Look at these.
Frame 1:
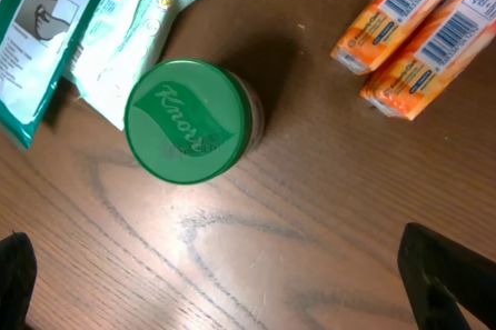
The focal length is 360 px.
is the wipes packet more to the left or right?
left
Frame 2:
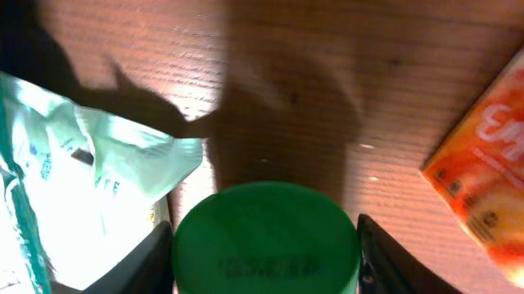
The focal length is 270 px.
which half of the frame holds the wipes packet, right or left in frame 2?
right
